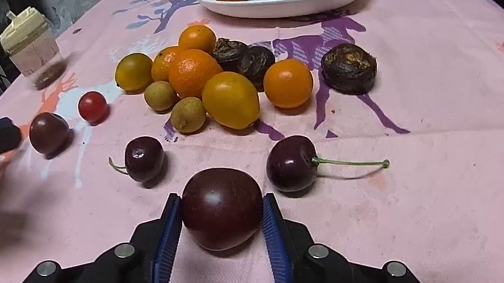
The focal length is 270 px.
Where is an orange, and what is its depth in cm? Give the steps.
Location: (289, 78)
Edge pixels: (280, 61), (296, 107)
Size in the image = sqrt((296 - 280)**2 + (107 - 61)**2) = 49 px
Physical size ~ 3.3 cm
Depth = focal length * physical size / size in the image = 270 * 3.3 / 49 = 18.2 cm
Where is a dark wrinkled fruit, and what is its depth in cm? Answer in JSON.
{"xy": [349, 70], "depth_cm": 17.2}
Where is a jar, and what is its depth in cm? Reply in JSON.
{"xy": [29, 43], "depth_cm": 30.0}
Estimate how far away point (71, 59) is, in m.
0.39
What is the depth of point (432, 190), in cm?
11.0
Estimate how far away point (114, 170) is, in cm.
18.6
